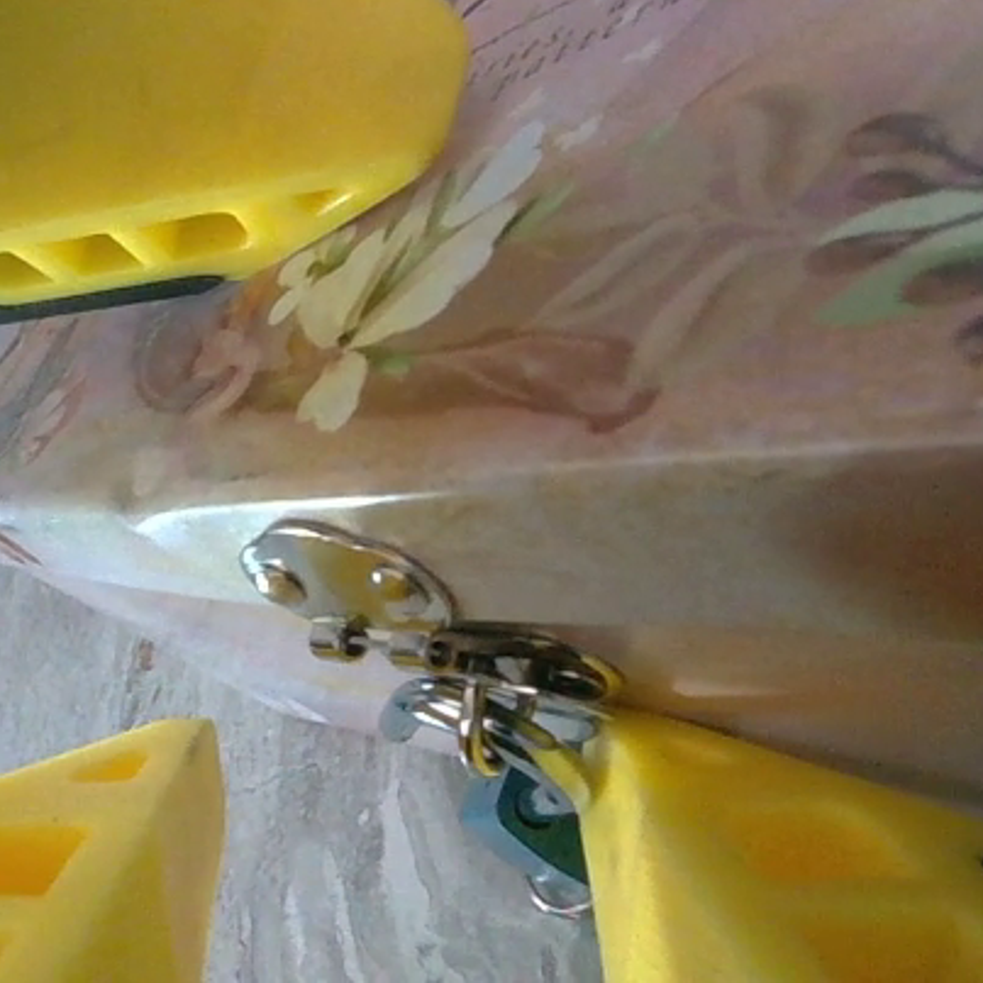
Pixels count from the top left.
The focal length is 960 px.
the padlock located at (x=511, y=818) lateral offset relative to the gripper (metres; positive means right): +0.014
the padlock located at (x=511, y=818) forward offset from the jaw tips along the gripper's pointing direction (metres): 0.013
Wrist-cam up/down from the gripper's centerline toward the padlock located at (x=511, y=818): down
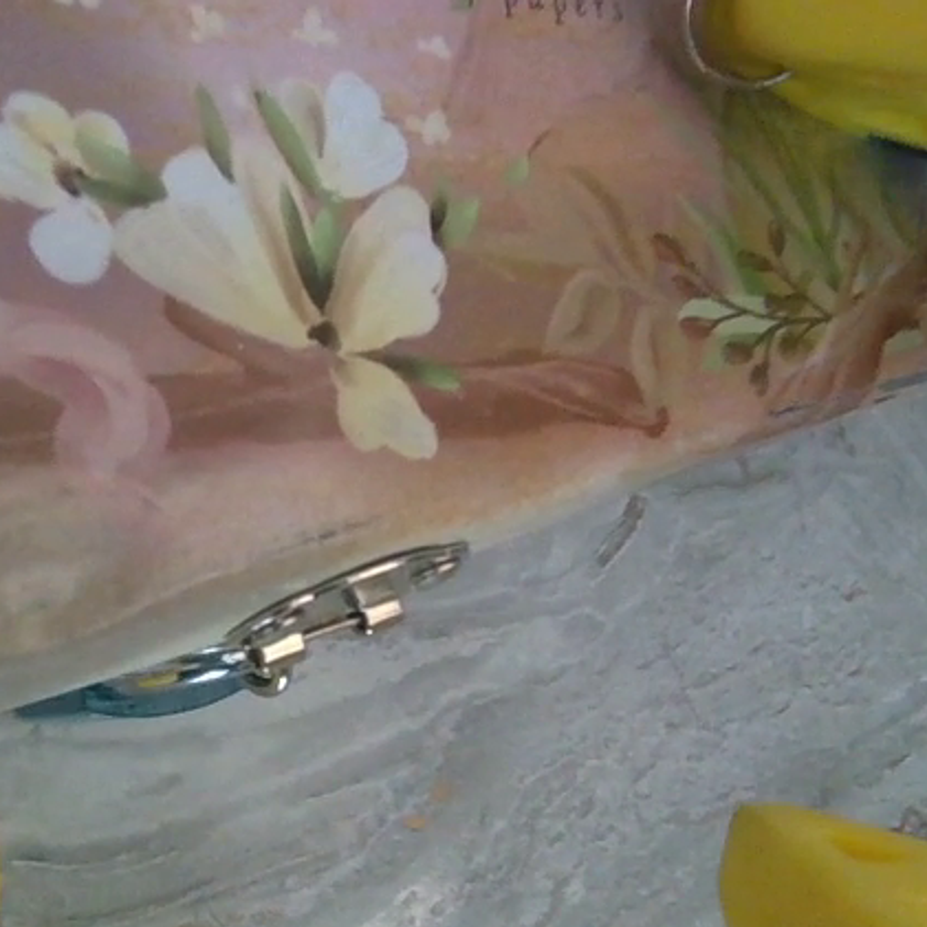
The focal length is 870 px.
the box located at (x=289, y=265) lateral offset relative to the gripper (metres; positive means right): -0.005
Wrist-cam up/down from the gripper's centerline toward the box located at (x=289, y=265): up
